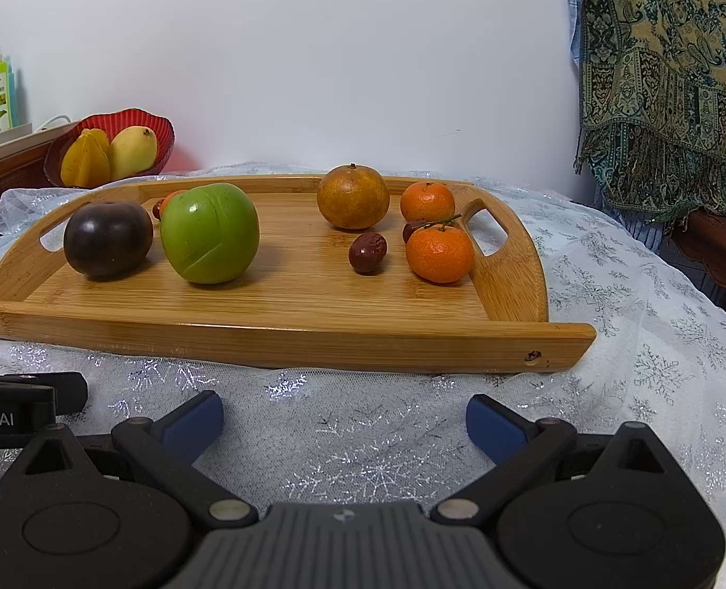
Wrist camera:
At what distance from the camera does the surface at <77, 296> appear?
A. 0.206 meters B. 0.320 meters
A
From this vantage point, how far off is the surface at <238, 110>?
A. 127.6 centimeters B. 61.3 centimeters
B
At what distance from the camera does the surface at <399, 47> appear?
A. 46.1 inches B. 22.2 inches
B
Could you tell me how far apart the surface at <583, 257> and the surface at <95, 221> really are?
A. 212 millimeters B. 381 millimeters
B
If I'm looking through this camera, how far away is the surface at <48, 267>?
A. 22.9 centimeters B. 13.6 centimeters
A
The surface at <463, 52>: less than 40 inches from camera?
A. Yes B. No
A
